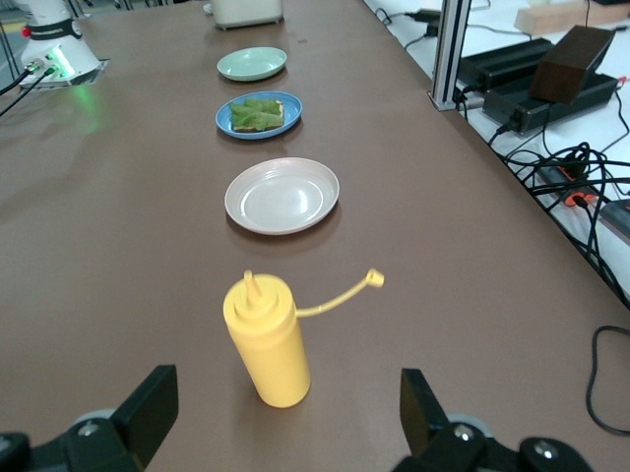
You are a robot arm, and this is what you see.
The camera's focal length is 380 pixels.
Question: Which object has the greater depth, the point at (x=413, y=421) or the point at (x=482, y=234)?
Answer: The point at (x=482, y=234)

Question: From the camera, how far is the yellow bottle at (x=267, y=339) (millimeters)?
Answer: Roughly 310 millimetres

Question: How far do you reckon the point at (x=603, y=218) is from the yellow bottle at (x=267, y=339) (millimeters)?
Answer: Roughly 485 millimetres

Question: What is the depth value of the point at (x=383, y=22) (millimeters)?
Answer: Roughly 1364 millimetres

Question: Depth of the point at (x=234, y=26) from the viewer (millimeters)?
Answer: Roughly 1397 millimetres

Question: How much greater is the camera distance to the point at (x=283, y=159) than to the point at (x=401, y=209) (millimeters)?
Answer: Roughly 97 millimetres

Question: how far is the point at (x=401, y=209) from the point at (x=383, y=22) in real life
(Unit: millimeters)
Answer: Roughly 1044 millimetres

Question: How far away does the point at (x=603, y=218) sit from the point where this was shot (millimeters)?
Answer: Roughly 510 millimetres

